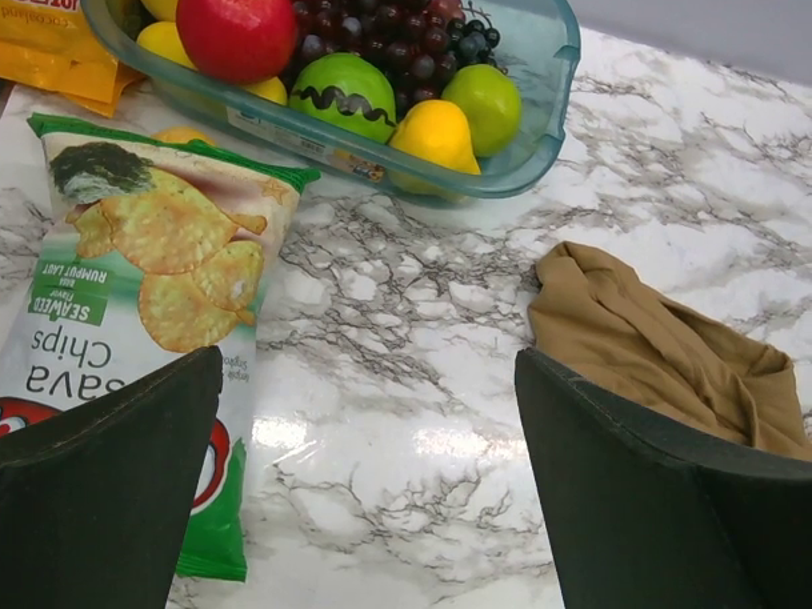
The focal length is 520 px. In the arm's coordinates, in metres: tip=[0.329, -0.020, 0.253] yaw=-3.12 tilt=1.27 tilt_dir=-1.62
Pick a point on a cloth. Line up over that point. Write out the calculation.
Cloth: pixel (632, 341)
Where the gripper would land: (305, 448)
Offset right in the picture ≈ 0.258 m
Offset up in the picture ≈ 0.086 m
Picture right, in the arm's axes = (cos(yaw), sin(yaw)) = (cos(-3.12), sin(-3.12)) = (-1.000, -0.022)
Picture up, in the arm's axes = (-sin(yaw), cos(yaw)) = (0.022, -1.000)
Move = offset right × picture right + offset up × picture up = 0.258 × (-1.000, -0.022) + 0.086 × (0.022, -1.000) = (-0.256, -0.092) m
Target = tip + move = (0.329, -0.020) + (-0.256, -0.092) = (0.073, -0.112) m
Length of the move = √((-0.256)² + (-0.092)²) = 0.272 m
Lined up to begin with (within 0.02 m)? 0.272 ≥ 0.02, so no
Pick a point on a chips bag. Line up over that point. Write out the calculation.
Chips bag: pixel (162, 248)
Where the gripper would land: (305, 448)
Offset right in the picture ≈ -0.091 m
Offset up in the picture ≈ 0.093 m
Picture right, in the arm's axes = (cos(yaw), sin(yaw)) = (cos(-3.12), sin(-3.12)) = (-1.000, -0.022)
Picture up, in the arm's axes = (-sin(yaw), cos(yaw)) = (0.022, -1.000)
Move = offset right × picture right + offset up × picture up = -0.091 × (-1.000, -0.022) + 0.093 × (0.022, -1.000) = (0.093, -0.091) m
Target = tip + move = (0.329, -0.020) + (0.093, -0.091) = (0.422, -0.111) m
Length of the move = √(0.093² + (-0.091)²) = 0.130 m
Lined up to begin with (within 0.02 m)? 0.130 ≥ 0.02, so no
